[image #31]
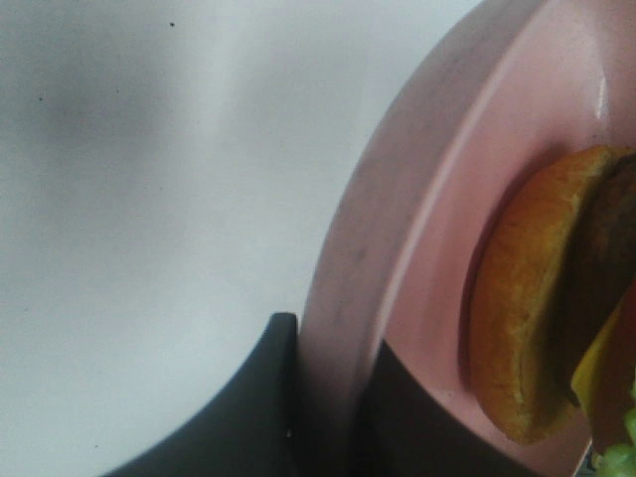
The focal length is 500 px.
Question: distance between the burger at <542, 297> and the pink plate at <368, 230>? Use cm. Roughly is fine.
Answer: Close to 9 cm.

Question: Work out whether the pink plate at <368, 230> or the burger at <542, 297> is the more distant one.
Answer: I think the burger.

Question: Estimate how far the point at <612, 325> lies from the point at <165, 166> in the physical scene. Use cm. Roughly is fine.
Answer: My estimate is 18 cm.

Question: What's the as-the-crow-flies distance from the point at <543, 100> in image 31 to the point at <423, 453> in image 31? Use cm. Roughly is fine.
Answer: Estimated: 12 cm.

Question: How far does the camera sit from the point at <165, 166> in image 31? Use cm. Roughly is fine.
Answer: The depth is 22 cm.

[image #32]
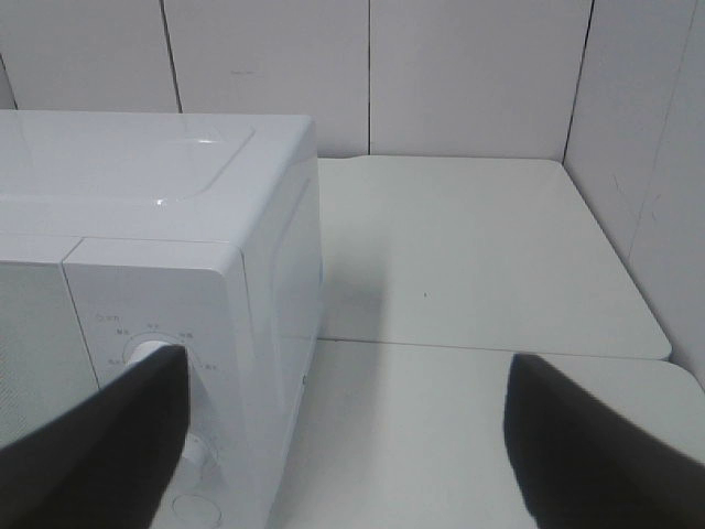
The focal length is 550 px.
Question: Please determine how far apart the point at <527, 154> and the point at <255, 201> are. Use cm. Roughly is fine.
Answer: Best guess: 78 cm.

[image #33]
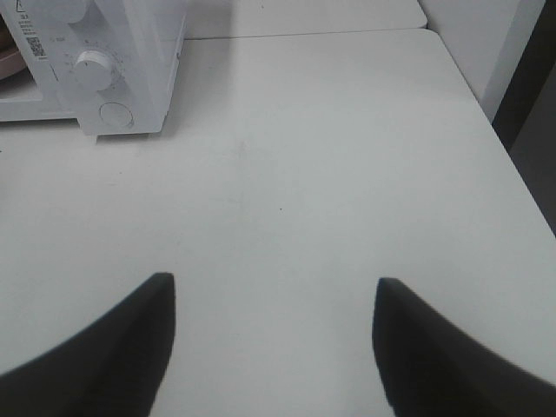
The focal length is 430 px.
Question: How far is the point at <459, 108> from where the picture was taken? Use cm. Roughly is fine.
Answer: The depth is 56 cm.

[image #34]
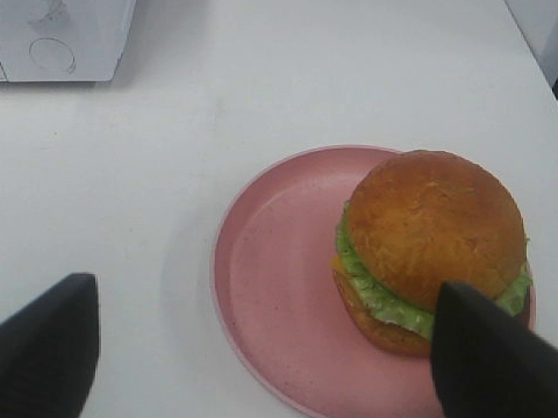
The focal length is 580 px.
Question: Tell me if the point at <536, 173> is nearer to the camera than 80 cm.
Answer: Yes.

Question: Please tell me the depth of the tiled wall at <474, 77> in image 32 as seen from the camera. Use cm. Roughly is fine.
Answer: Around 95 cm.

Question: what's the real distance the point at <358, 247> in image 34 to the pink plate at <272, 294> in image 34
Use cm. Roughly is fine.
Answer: Looks like 8 cm.

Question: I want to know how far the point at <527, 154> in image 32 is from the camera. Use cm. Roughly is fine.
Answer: Close to 102 cm.

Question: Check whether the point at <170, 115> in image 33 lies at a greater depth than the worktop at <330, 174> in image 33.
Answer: Yes.

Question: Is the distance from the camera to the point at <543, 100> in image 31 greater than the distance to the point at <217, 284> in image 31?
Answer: No.

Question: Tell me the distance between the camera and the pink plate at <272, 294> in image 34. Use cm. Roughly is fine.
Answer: It's 39 cm away.

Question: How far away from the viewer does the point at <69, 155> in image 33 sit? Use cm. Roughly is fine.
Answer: Maybe 51 cm.

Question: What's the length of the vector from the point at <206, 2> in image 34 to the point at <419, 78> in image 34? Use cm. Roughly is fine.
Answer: Estimated: 24 cm.

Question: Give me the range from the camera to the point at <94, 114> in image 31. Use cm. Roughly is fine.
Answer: The camera is 20 cm from the point at <94, 114> in image 31.

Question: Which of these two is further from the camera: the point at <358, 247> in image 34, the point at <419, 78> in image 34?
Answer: The point at <419, 78> in image 34, by depth.

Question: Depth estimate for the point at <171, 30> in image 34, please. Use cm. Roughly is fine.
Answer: Its depth is about 58 cm.

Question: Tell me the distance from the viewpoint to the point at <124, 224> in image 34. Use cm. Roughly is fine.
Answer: Close to 43 cm.

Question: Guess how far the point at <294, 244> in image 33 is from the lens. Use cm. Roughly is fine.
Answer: It's about 42 cm away.

